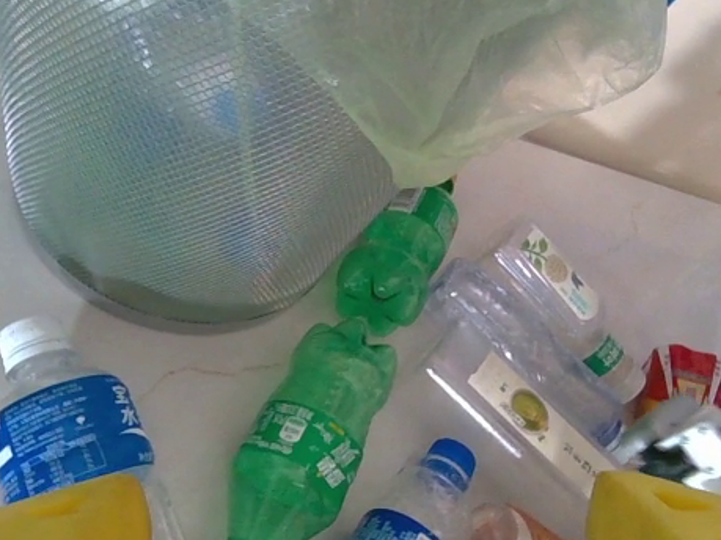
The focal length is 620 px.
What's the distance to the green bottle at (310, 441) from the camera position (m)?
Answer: Approximately 0.307 m.
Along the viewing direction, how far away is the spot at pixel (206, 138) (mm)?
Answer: Approximately 225 mm.
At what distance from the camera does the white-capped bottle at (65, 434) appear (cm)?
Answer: Approximately 25.9 cm.
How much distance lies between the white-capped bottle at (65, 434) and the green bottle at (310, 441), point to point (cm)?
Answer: Approximately 11.2 cm.
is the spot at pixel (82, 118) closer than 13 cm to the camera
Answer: No.
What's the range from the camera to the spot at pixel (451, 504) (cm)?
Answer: Approximately 34.8 cm.
